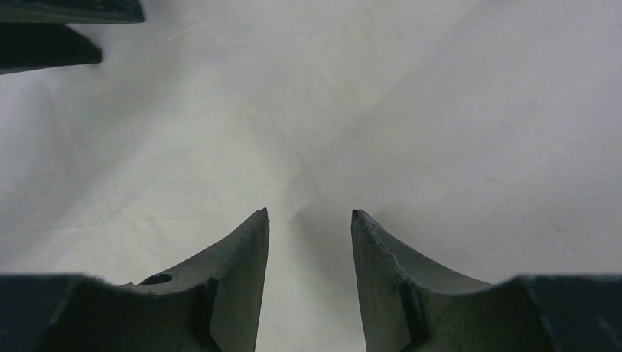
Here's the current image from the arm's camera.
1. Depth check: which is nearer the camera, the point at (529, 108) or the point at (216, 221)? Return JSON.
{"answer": "point at (529, 108)"}
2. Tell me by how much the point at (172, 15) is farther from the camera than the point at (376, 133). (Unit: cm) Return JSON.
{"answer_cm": 4.4}
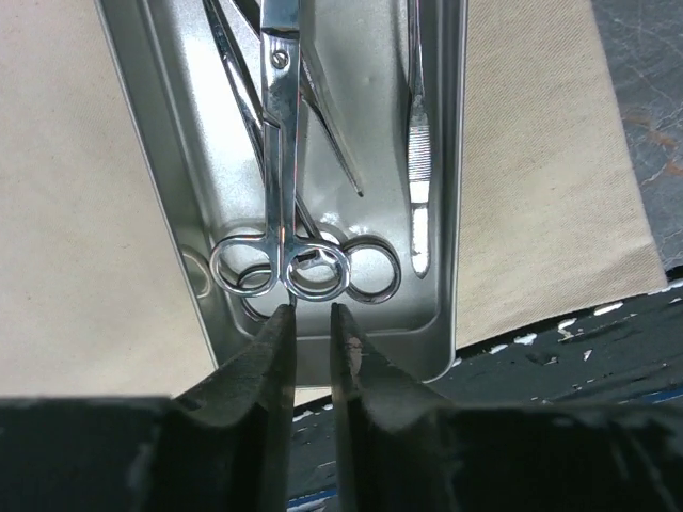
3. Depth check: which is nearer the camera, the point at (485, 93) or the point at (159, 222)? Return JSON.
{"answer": "point at (485, 93)"}
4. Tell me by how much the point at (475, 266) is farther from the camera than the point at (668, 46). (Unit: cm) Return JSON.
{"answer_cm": 3.6}
